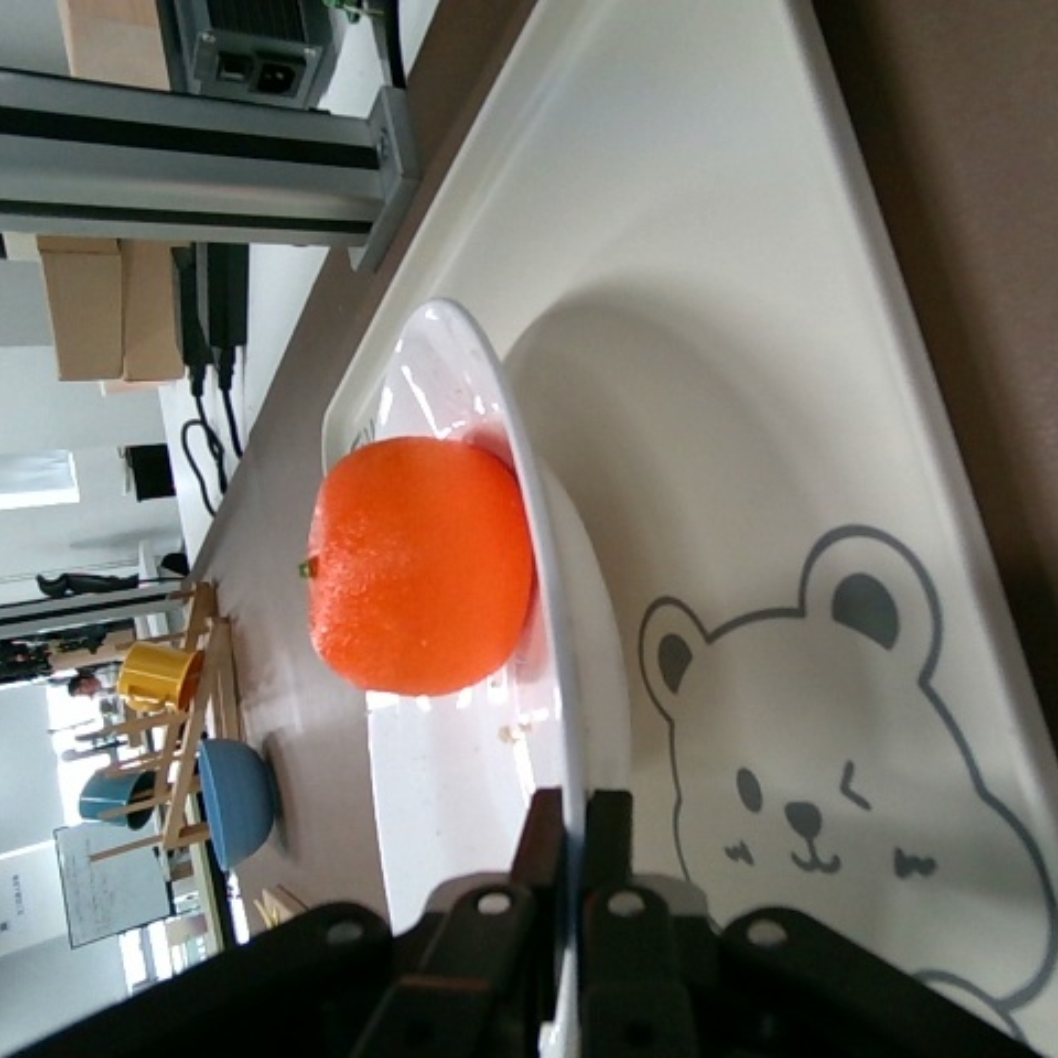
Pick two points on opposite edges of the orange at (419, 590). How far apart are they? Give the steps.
True size ≈ 6.6 cm
Endpoints: (419, 437), (419, 693)
Apparent size = 693 - 437 = 256 px
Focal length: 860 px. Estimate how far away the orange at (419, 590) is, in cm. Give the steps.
Depth = focal length · true size / apparent size = 860 · 6.6 / 256 = 22.2 cm
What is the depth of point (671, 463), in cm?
21.7
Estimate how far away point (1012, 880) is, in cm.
14.9
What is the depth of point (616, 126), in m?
0.22
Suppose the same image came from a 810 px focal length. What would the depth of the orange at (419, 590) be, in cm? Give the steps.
Depth = focal length · true size / apparent size = 810 · 6.6 / 256 = 20.9 cm
